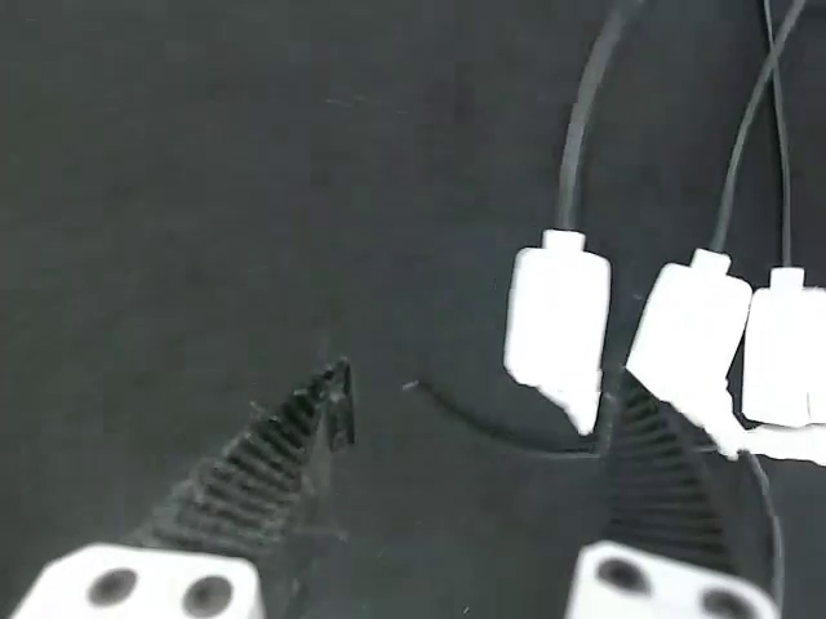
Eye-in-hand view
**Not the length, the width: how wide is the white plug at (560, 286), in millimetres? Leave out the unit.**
35

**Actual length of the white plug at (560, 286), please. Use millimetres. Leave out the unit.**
67

